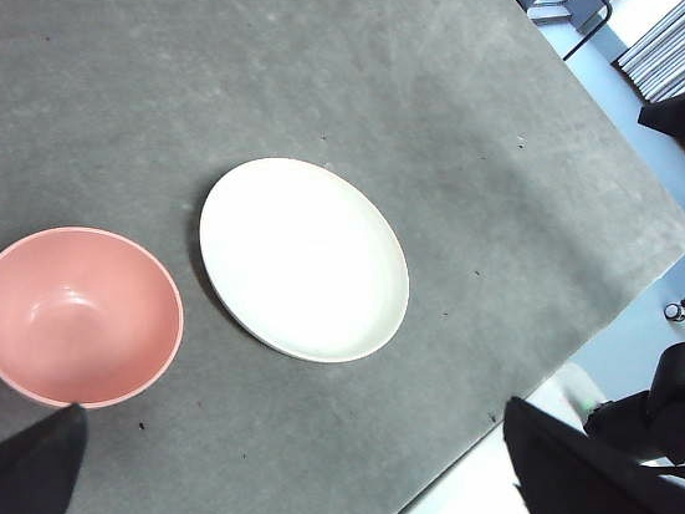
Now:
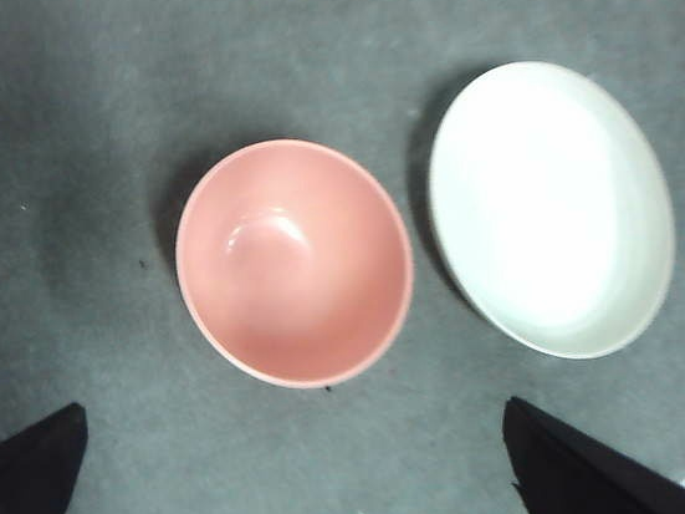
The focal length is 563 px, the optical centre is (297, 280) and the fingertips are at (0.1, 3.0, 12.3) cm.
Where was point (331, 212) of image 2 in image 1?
[116, 281]
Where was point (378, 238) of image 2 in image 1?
[156, 294]
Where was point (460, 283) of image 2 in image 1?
[245, 324]
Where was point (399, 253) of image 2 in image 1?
[173, 301]
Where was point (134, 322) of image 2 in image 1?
out of view
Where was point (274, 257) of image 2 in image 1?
[71, 323]
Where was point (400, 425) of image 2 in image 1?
[213, 445]
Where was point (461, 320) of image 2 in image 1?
[254, 353]
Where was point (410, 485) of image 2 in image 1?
[230, 495]
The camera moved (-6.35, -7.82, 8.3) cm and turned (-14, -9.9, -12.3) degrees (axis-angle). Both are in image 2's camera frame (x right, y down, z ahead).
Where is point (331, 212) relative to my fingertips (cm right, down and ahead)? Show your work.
Same point in image 1: (116, 281)
Lens distortion: small
With the camera's turn undone = (116, 281) rotated by (14, 9.9, 12.3) degrees = (232, 115)
Parallax in x = 232 - 331 = -99 px
Pixels from centre = 232 - 297 = -65 px
Depth = (focal length * move right - pixels from centre * move ahead) / parallax = (563 * (-6.35) - (-65) * 8.3) / (-99) = (-3575.05 - (-539.5)) / (-99) = -3035.55 / (-99) = 30.7 cm
Right of the camera = (x - centre x) * depth / focal length = (331 - 297) * 30.7 / 563 = 1.9 cm
Down from the camera = (y - centre y) * depth / focal length = (212 - 280) * 30.7 / 563 = -3.7 cm
From the fingertips = (right, down, depth) - fingertips = (1.9, -3.7, 30.7) - (0.1, 3.0, 12.3) = (1.8, -6.7, 18.4) cm
Between the fingers? no
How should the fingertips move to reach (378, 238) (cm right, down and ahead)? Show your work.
Same point in image 1: (156, 294)
Lens distortion: small
With the camera's turn undone = (156, 294) rotated by (14, 9.9, 12.3) degrees = (268, 136)
Parallax in x = 268 - 378 = -110 px
Pixels from centre = 268 - 297 = -29 px
Depth = (focal length * move right - pixels from centre * move ahead) / parallax = (563 * (-6.35) - (-29) * 8.3) / (-110) = (-3575.05 - (-240.7)) / (-110) = -3334.35 / (-110) = 30.3 cm
Right of the camera = (x - centre x) * depth / focal length = (378 - 297) * 30.3 / 563 = 4.4 cm
Down from the camera = (y - centre y) * depth / focal length = (238 - 280) * 30.3 / 563 = -2.3 cm
From the fingertips = (right, down, depth) - fingertips = (4.4, -2.3, 30.3) - (0.1, 3.0, 12.3) = (4.3, -5.3, 18.0) cm
Between the fingers? no
